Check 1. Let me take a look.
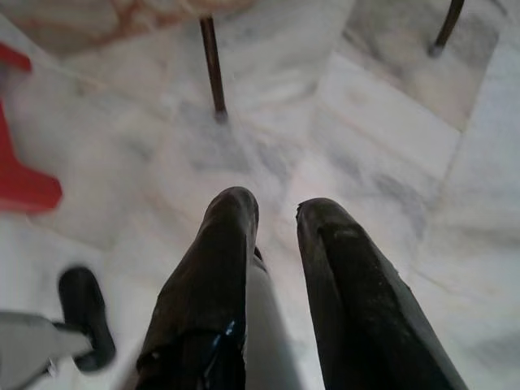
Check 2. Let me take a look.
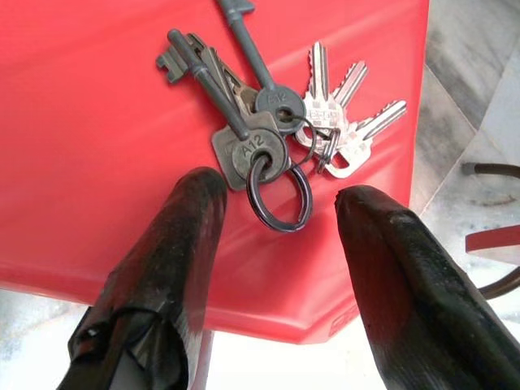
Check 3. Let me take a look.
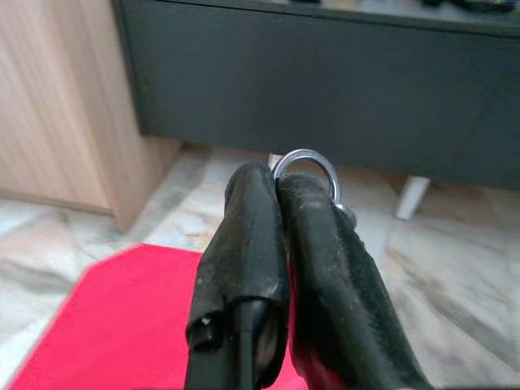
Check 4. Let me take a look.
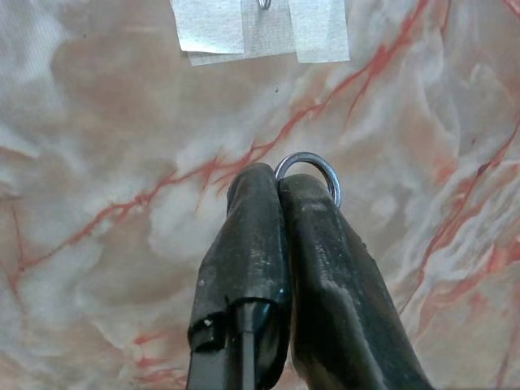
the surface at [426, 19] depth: 212 millimetres
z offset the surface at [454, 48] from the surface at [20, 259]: 37 millimetres
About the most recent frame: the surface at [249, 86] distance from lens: 194 millimetres
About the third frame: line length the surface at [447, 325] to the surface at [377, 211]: 377 millimetres
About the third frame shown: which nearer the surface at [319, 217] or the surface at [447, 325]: the surface at [319, 217]
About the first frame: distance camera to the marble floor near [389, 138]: 682 millimetres
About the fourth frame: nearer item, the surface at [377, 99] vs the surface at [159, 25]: the surface at [159, 25]
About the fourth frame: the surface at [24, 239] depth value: 186 millimetres
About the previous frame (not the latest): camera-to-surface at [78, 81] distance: 628 millimetres
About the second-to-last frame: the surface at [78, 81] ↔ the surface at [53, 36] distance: 85 millimetres
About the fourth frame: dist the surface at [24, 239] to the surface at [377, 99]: 237 millimetres
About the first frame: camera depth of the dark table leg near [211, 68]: 556 millimetres
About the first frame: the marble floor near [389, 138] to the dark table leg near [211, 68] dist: 389 millimetres
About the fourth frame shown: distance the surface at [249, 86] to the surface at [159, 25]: 58 millimetres
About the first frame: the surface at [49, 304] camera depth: 618 millimetres
